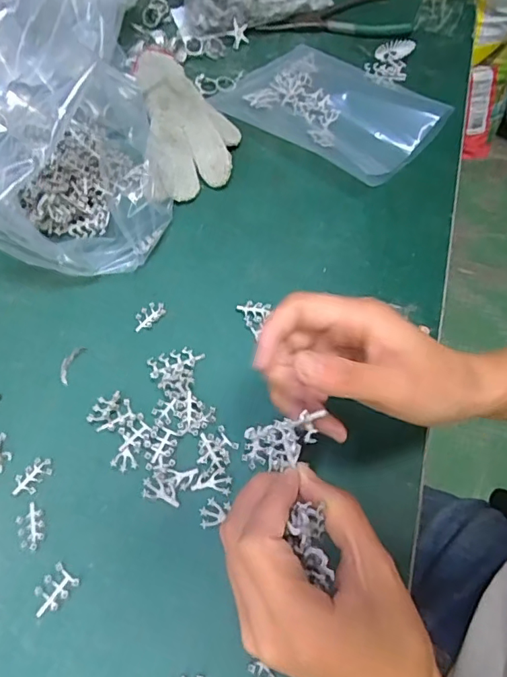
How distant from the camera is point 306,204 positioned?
447 mm

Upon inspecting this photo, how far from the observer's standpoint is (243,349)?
1.248 ft

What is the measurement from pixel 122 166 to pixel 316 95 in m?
0.216

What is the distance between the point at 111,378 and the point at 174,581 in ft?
0.474

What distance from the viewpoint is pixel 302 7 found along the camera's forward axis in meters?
0.584

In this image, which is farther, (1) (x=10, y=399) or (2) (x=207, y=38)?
(2) (x=207, y=38)

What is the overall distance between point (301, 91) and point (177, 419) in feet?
1.199

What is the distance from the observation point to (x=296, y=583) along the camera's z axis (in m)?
0.190

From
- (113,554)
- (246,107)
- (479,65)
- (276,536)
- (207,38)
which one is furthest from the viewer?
(479,65)

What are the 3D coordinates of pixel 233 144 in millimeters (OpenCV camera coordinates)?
(-19, -183, 477)

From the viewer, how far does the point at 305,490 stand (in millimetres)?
219

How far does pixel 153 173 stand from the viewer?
1.470 feet

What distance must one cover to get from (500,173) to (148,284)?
4.796 feet

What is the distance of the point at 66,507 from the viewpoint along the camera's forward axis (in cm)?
32.6

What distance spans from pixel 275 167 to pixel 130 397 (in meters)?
0.253

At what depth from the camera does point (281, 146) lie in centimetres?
47.8

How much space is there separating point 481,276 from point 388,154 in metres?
0.969

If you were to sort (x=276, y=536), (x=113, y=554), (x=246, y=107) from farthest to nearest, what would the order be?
(x=246, y=107) > (x=113, y=554) > (x=276, y=536)

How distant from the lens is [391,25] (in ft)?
1.880

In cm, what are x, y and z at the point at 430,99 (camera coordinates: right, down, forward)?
(17.0, -22.8, 48.5)

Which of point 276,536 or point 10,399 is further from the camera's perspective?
point 10,399

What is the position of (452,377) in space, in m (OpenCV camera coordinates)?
(0.099, 0.020, 0.253)
